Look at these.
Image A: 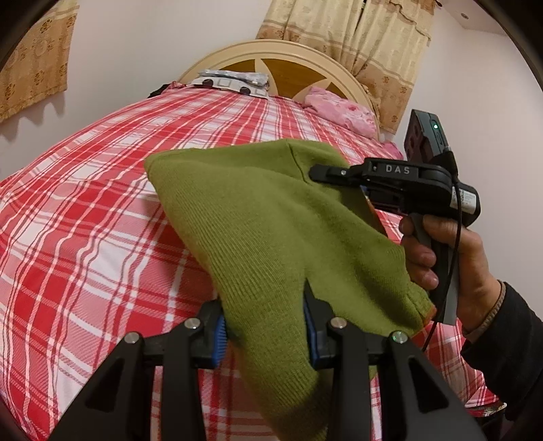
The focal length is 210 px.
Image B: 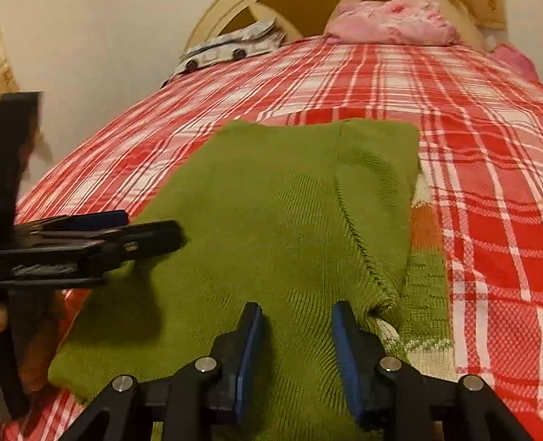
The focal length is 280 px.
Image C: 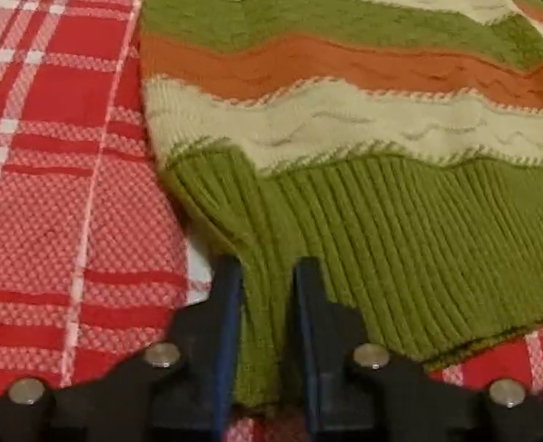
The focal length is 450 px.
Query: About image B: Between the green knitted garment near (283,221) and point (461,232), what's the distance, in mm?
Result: 122 mm
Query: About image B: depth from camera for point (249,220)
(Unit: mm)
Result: 164 mm
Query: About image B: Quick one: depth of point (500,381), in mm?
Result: 78 mm
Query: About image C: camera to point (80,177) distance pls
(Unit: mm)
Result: 135 mm
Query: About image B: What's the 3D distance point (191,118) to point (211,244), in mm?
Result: 441 mm
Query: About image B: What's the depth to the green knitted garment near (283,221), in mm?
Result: 153 mm
